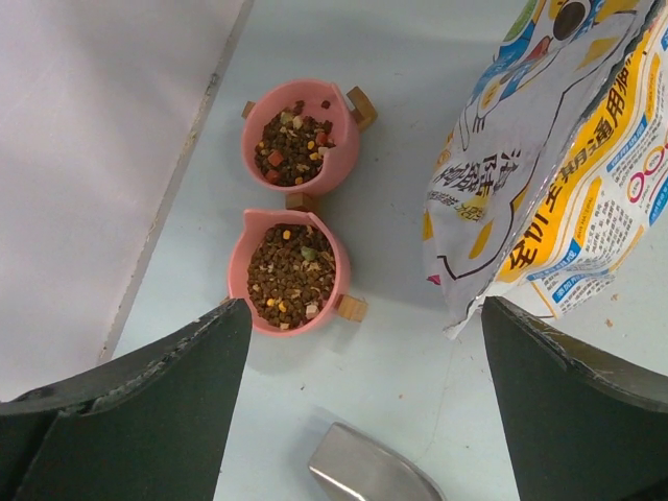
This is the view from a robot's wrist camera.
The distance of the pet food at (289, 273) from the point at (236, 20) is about 385mm.
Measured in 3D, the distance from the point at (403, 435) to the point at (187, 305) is 298mm.
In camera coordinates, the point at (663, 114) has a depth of 235mm.
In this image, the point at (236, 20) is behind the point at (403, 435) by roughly 195mm.
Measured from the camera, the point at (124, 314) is 597mm away.
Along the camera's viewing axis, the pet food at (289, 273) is 470mm out.
